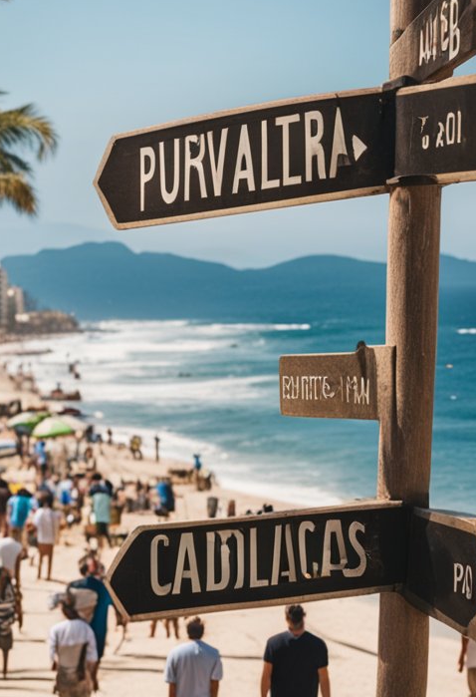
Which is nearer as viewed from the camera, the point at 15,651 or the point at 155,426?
the point at 15,651

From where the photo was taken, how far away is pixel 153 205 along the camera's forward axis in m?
3.45

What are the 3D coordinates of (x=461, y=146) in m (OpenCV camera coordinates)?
(0.53, -0.48, 3.04)

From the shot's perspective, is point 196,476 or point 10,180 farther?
point 196,476

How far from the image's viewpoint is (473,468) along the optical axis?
174 feet

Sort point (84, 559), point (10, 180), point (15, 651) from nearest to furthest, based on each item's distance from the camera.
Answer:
point (84, 559), point (15, 651), point (10, 180)

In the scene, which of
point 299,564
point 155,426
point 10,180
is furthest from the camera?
point 155,426

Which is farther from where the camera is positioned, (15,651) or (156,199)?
(15,651)

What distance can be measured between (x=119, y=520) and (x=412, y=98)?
2670cm

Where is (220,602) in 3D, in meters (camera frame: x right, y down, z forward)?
(-0.04, 0.63, 3.12)

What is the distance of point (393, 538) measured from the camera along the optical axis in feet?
10.7

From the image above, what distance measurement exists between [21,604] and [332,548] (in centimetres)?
1513

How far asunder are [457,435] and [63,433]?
3481 centimetres

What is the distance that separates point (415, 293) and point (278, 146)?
0.53 meters

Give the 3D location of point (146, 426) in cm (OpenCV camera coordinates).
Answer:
(-541, 461, 7509)

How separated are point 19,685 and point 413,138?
40.3 feet

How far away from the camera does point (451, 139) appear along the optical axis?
308 centimetres

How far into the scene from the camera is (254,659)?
1758 cm

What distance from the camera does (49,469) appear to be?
42115 mm

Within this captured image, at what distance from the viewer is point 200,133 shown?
11.2ft

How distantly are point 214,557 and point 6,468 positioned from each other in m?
43.3

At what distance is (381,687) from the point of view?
132 inches

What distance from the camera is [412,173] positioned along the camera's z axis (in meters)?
3.22
